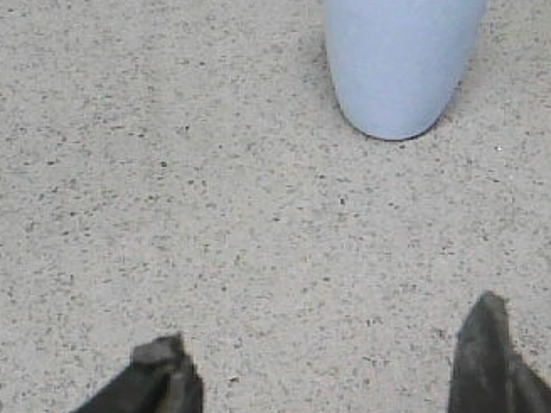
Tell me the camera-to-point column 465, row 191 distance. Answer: Approximately 39.5 cm.
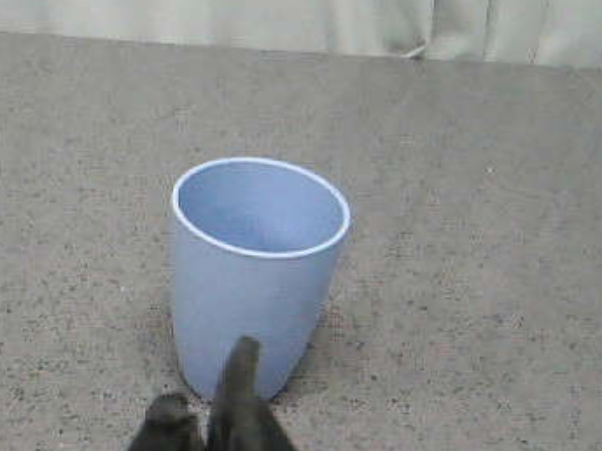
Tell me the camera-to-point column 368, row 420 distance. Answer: Approximately 42.5 cm.
